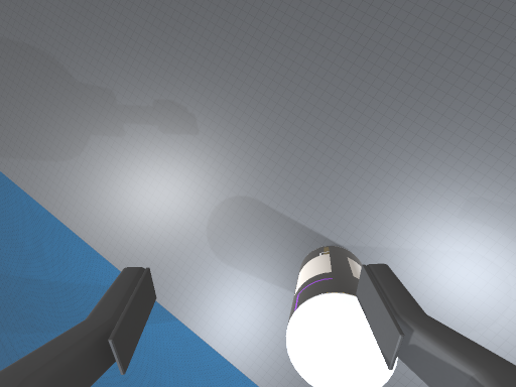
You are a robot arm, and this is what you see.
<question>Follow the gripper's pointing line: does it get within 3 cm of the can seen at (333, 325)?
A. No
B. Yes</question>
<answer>A</answer>
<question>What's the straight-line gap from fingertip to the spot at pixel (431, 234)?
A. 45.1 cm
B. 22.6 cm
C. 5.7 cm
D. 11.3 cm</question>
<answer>B</answer>
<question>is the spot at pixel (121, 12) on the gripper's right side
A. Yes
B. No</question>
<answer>B</answer>
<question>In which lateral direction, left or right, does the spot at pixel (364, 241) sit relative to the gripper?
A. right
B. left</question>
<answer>A</answer>
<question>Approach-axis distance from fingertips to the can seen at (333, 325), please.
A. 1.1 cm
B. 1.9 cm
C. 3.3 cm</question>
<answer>C</answer>
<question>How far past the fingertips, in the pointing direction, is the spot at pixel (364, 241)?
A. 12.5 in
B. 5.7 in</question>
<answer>B</answer>
